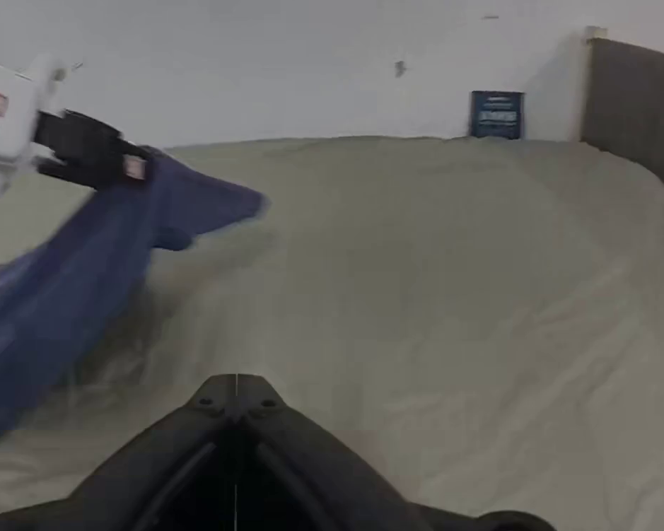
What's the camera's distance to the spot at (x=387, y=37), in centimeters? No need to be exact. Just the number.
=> 97
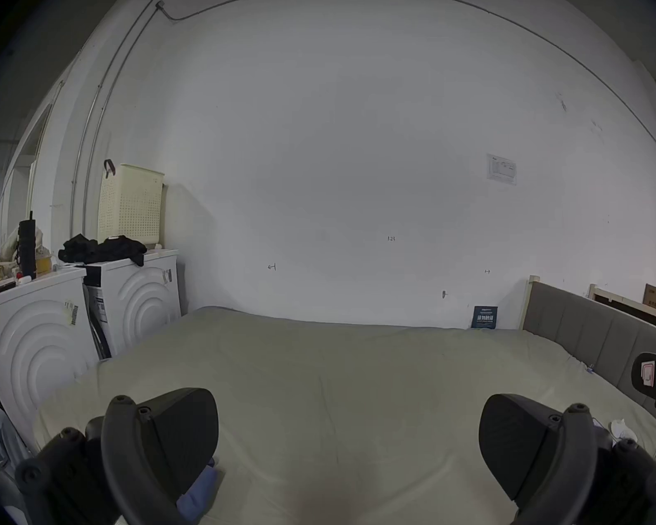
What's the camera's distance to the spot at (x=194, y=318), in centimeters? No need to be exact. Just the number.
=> 108
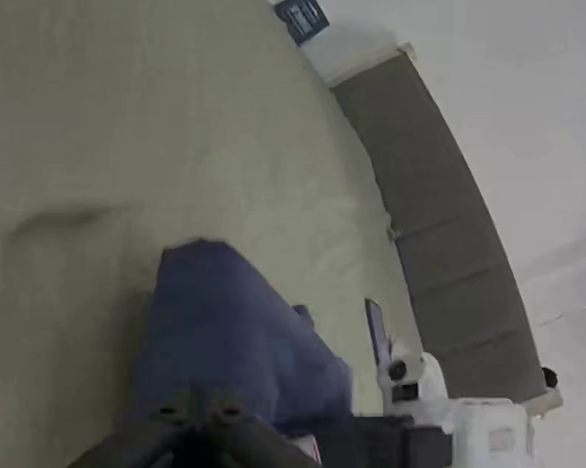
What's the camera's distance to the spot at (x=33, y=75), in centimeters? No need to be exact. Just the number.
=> 17
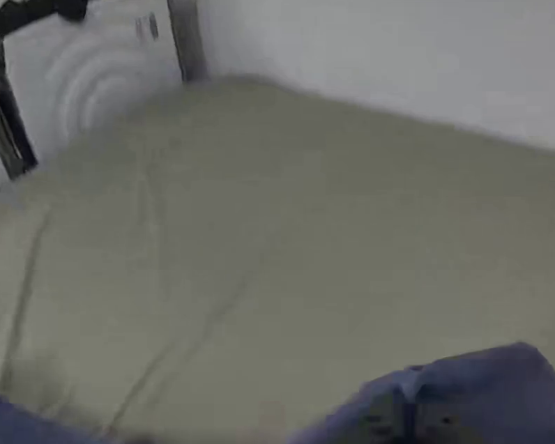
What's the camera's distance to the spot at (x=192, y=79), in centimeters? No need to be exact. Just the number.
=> 152
